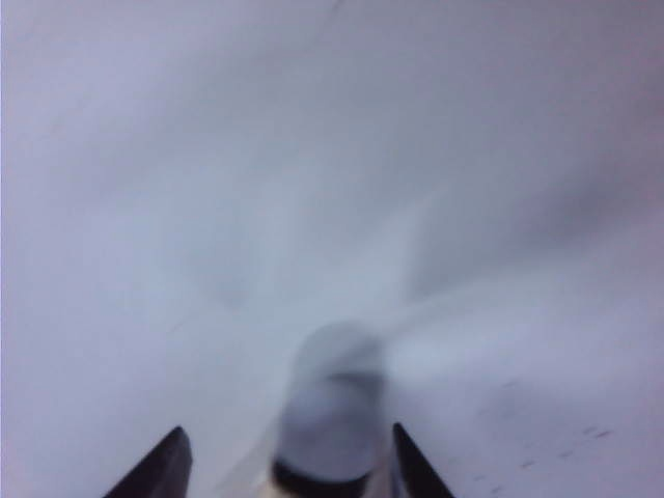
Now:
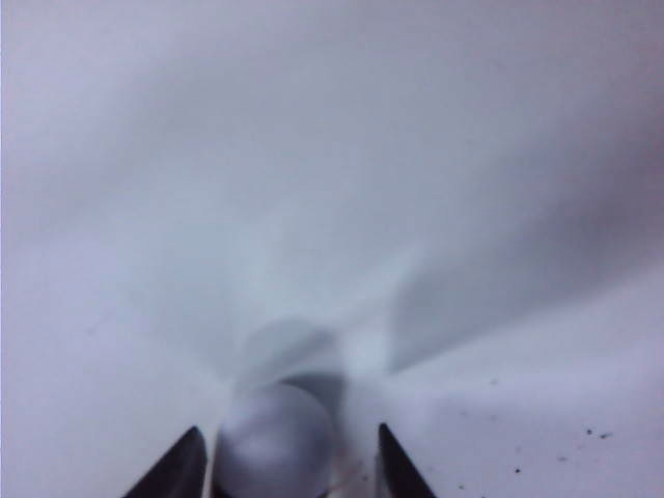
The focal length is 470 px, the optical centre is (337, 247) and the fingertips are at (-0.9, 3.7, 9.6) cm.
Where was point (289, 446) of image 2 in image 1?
[335, 434]
